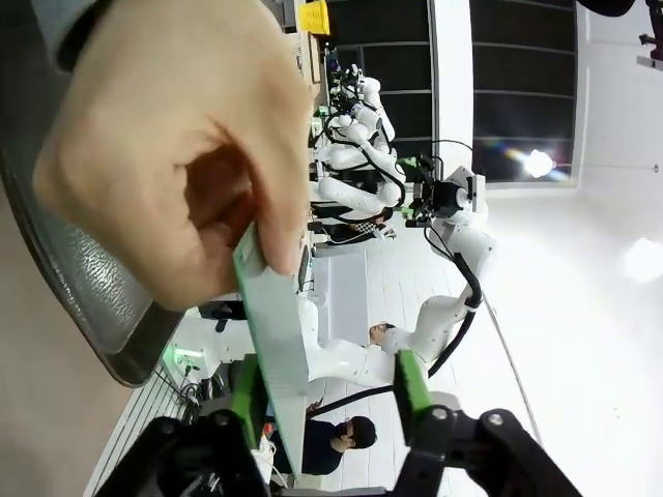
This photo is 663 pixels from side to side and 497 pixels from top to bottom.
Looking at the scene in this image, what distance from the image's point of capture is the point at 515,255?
425.1 cm

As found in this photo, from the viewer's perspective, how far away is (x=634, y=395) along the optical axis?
7.514 ft

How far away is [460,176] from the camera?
0.753 meters

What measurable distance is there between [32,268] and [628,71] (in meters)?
6.216

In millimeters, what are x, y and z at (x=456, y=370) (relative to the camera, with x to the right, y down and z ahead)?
(1062, 1012, 2987)

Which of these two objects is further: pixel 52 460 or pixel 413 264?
pixel 413 264

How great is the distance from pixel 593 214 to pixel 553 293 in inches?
85.68

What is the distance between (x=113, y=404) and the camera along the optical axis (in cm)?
50.2

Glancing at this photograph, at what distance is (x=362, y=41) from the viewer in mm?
5359

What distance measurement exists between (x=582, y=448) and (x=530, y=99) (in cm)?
536.1

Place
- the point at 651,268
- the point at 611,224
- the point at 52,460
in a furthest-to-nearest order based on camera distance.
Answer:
the point at 611,224 > the point at 651,268 > the point at 52,460

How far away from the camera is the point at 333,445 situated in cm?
219.4

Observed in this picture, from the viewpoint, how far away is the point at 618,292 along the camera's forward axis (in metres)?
3.330

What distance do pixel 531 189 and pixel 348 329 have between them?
4822 mm

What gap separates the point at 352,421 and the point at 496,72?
18.414 feet

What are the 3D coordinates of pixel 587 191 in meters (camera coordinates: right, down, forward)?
(4.338, -1.046, 5.261)

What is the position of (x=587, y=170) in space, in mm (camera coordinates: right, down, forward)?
(4322, -1393, 5190)

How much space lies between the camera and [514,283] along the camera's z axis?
12.525ft

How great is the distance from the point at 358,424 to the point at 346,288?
901 mm

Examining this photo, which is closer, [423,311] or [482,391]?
[423,311]

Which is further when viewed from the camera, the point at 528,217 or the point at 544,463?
the point at 528,217

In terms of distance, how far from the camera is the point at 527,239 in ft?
14.624

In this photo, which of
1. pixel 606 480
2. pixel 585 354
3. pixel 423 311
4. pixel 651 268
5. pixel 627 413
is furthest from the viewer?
pixel 651 268
